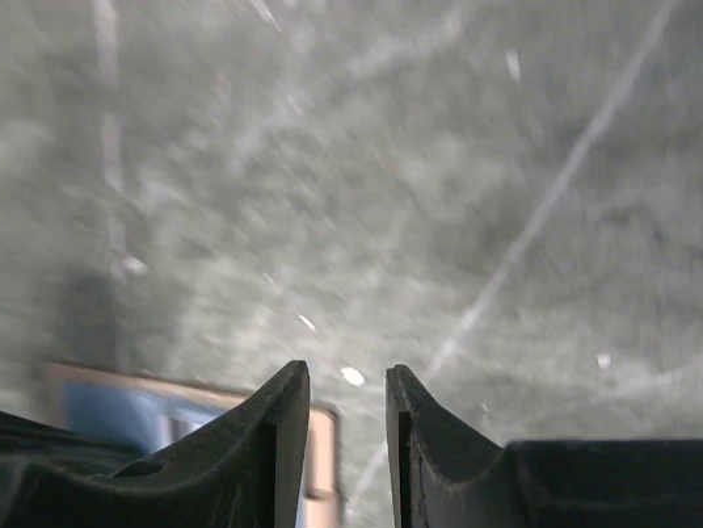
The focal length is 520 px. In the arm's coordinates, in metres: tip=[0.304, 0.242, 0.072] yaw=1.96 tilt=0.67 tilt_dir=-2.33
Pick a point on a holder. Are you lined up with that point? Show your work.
Holder: at (320, 507)
Where the gripper would land if lowered straight down: (405, 314)
Gap right in the picture ~ -0.038 m
Gap up in the picture ~ -0.098 m
Picture right, in the arm's axes = (cos(yaw), sin(yaw)) = (cos(1.96), sin(1.96)) = (-0.379, 0.925)
Picture up, in the arm's axes = (-sin(yaw), cos(yaw)) = (-0.925, -0.379)
Move = gap right * picture right + gap up * picture up = -0.038 * (-0.379, 0.925) + (-0.098) * (-0.925, -0.379) = (0.105, 0.002) m
New position = tip + move = (0.304, 0.242) + (0.105, 0.002) = (0.409, 0.244) m
Length of the move = sqrt(0.105**2 + 0.002**2) = 0.105 m
Lined up (within 0.02 m)? 0.105 >= 0.02, so no
